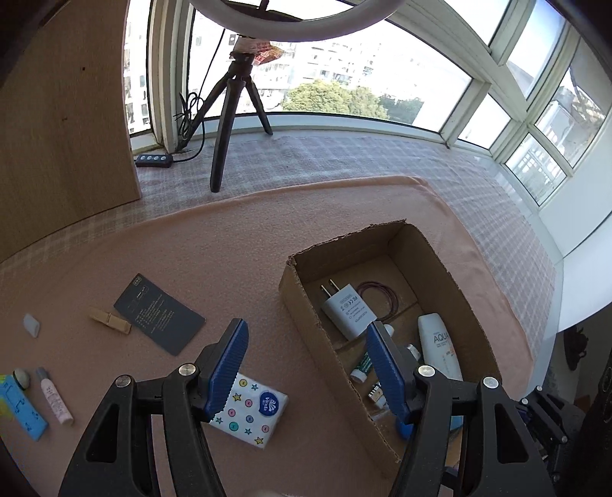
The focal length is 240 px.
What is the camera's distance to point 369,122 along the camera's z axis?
540mm

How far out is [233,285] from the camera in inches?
9.40

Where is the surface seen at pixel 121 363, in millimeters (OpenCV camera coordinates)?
(-183, 101, 161)

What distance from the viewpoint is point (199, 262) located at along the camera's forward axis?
242mm

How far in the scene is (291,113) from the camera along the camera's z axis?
1.462 feet

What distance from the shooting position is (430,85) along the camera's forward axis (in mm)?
492

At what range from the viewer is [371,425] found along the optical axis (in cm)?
14.2

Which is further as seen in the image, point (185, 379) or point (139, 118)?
point (139, 118)

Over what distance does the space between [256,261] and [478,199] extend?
25.91 inches

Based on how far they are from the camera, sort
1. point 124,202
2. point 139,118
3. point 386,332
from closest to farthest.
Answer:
point 386,332, point 124,202, point 139,118

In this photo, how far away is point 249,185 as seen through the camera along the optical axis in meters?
0.325

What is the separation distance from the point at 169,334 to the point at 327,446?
0.616 feet

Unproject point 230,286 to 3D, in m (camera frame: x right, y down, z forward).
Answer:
(-0.081, 0.027, 0.237)

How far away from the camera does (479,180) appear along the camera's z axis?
64.9cm

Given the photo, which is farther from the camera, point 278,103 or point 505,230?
point 505,230

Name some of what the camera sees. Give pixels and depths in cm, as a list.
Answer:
- tissue pack (249, 413): 15.4 cm
- cardboard box (295, 291): 19.6 cm

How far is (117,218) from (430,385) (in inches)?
14.23

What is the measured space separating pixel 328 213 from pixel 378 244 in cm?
8.9
